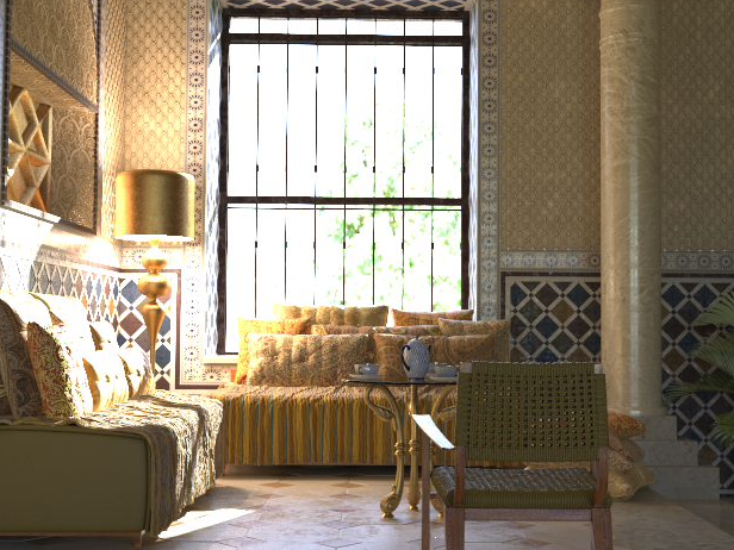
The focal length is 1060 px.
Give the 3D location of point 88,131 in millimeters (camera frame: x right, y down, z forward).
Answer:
(-2565, -1324, 9811)

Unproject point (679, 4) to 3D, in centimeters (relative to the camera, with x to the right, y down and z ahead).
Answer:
(329, -285, 1103)

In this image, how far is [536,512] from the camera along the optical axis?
4.58 metres

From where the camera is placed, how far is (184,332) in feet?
35.7

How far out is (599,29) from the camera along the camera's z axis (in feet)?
36.1

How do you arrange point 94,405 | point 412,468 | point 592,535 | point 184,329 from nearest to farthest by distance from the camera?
point 592,535 → point 94,405 → point 412,468 → point 184,329

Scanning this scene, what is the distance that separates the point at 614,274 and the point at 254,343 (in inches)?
138

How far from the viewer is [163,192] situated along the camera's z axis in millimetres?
9847

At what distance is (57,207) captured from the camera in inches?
372

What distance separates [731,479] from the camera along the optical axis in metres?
10.8

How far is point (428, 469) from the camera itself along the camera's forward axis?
516cm

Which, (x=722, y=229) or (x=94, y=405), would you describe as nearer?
(x=94, y=405)

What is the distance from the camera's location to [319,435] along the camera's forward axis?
9.48 m

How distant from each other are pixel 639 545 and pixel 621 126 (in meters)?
4.77

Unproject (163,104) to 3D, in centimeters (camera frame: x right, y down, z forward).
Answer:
(-211, -177, 1101)

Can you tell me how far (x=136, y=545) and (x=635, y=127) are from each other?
6.20 meters

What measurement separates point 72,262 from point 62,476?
3.30 m

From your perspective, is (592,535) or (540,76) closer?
(592,535)

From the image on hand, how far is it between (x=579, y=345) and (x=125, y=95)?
5371 millimetres

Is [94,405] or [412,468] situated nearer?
[94,405]

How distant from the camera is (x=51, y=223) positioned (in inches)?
338

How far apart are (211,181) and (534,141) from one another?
11.3 feet

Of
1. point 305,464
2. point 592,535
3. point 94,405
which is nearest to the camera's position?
point 592,535
